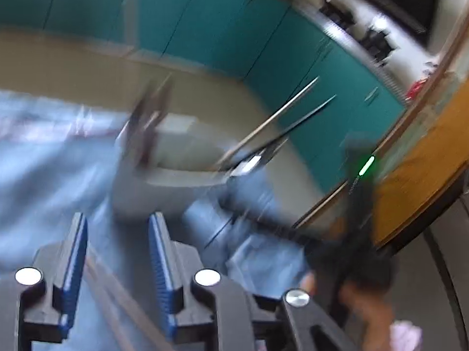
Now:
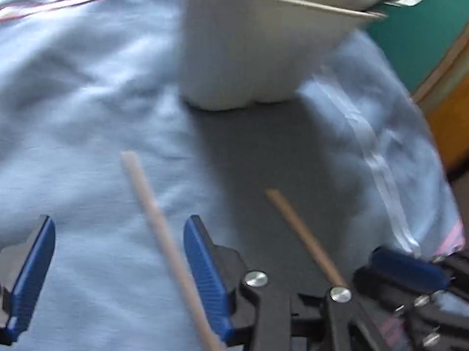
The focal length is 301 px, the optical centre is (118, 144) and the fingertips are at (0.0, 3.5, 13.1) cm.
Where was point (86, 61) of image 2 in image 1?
[63, 176]
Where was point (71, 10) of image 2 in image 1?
[57, 142]
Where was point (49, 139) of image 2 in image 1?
[38, 219]
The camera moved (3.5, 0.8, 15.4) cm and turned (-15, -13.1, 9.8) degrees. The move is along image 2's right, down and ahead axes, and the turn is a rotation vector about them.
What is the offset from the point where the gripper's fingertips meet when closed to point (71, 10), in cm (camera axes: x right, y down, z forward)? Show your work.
Match in image 1: (57, 142)
Lens distortion: too large to triangulate
Estimated depth ~ 22.3 cm
Right of the camera ~ -3.8 cm
Down from the camera ~ -10.8 cm
From the fingertips = (right, down, depth) - fingertips = (-3.8, -10.8, 22.3) - (0.0, 3.5, 13.1) = (-3.8, -14.3, 9.2) cm
Between the fingers? no
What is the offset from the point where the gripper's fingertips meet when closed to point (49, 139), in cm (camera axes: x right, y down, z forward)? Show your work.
Match in image 1: (38, 219)
Lens distortion: too large to triangulate
Estimated depth ~ 17.7 cm
Right of the camera = (x - centre x) * depth / focal length = (49 - 118) * 17.7 / 301 = -4.1 cm
Down from the camera = (y - centre y) * depth / focal length = (139 - 144) * 17.7 / 301 = -0.3 cm
From the fingertips = (right, down, depth) - fingertips = (-4.1, -0.3, 17.7) - (0.0, 3.5, 13.1) = (-4.1, -3.8, 4.6) cm
Between the fingers? no
